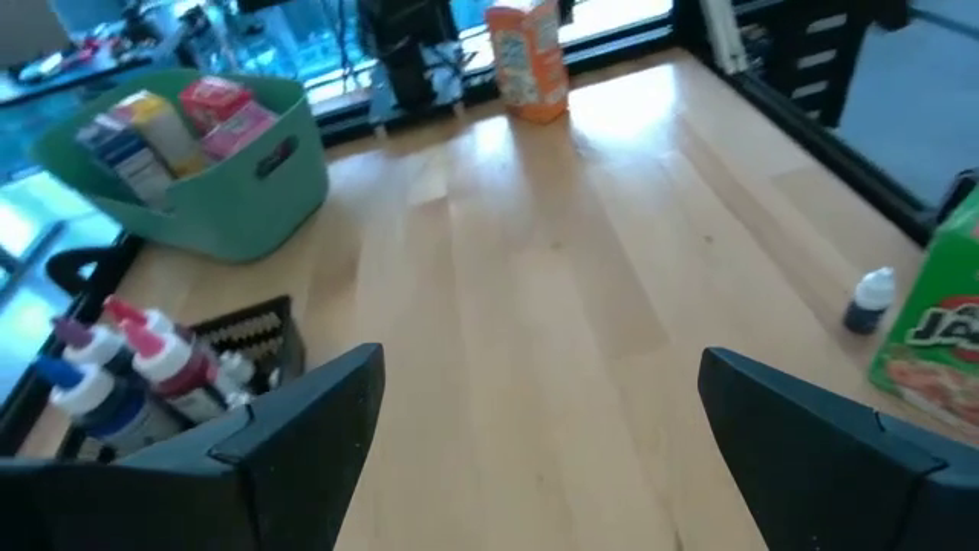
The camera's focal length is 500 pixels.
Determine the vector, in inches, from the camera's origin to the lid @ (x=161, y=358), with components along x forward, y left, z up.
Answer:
(11.6, 7.9, -1.9)
